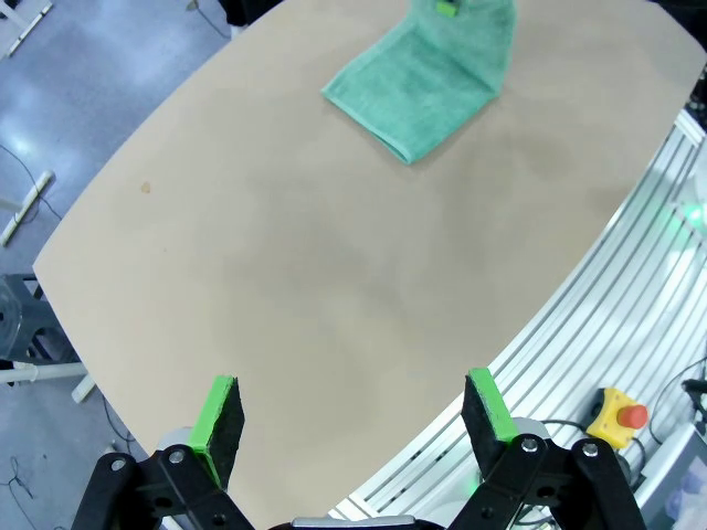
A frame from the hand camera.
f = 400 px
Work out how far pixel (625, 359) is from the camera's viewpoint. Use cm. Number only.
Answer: 56.0
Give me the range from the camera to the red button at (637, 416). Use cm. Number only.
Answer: 44.9
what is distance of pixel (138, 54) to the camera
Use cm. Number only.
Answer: 162.5
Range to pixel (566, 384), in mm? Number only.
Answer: 567
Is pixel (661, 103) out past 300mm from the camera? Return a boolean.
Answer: true
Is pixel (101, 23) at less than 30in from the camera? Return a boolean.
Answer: false
